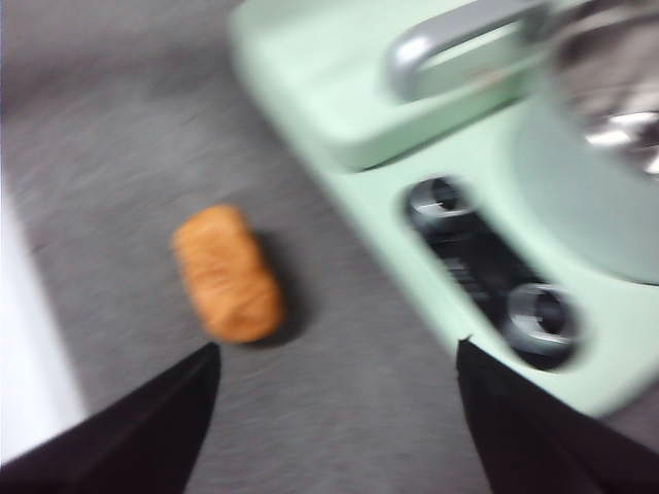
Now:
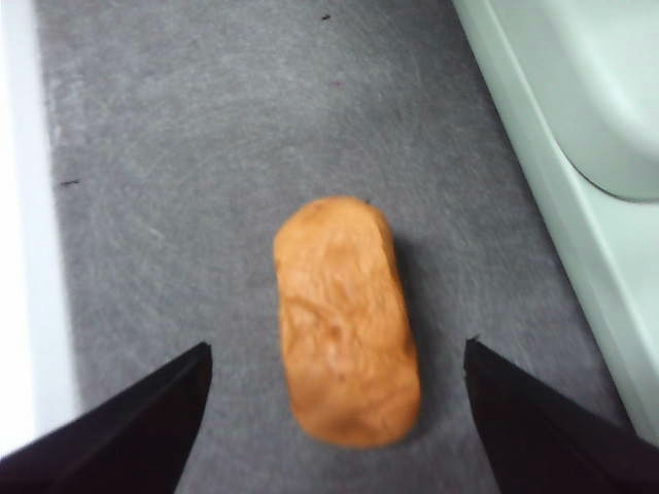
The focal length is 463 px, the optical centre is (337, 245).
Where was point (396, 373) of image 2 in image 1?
[258, 282]
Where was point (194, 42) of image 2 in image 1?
[106, 149]
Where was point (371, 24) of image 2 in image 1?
[217, 116]
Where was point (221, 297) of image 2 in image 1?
[154, 288]
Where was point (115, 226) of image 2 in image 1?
[76, 265]
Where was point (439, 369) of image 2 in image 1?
[295, 293]
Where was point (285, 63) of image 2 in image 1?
[168, 149]
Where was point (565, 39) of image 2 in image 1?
[296, 100]
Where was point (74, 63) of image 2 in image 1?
[28, 178]
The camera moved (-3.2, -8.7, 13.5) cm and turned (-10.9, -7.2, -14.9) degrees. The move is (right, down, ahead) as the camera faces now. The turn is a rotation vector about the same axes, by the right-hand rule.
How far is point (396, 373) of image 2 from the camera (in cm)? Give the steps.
Match in image 1: (258, 282)
Lens distortion: small
With the camera's turn undone = (258, 282) rotated by (10.9, 7.2, 14.9) degrees = (321, 181)
Disparity in y = 181 - 373 = -192 px
Pixels from centre = 181 - 245 = -64 px
Depth = (focal length * move down - pixels from centre * move ahead) / disparity = (463 * (-8.7) - (-64) * 13.5) / (-192) = (-4028.1 - (-864)) / (-192) = -3164.1 / (-192) = 16.5 cm
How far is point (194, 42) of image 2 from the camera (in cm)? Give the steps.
Match in image 1: (106, 149)
Lens distortion: small
With the camera's turn undone = (106, 149) rotated by (10.9, 7.2, 14.9) degrees = (205, 9)
Disparity in y = 9 - 42 = -33 px
Pixels from centre = 9 - 245 = -236 px
Depth = (focal length * move down - pixels from centre * move ahead) / disparity = (463 * (-8.7) - (-236) * 13.5) / (-33) = (-4028.1 - (-3186)) / (-33) = -842.1 / (-33) = 25.5 cm
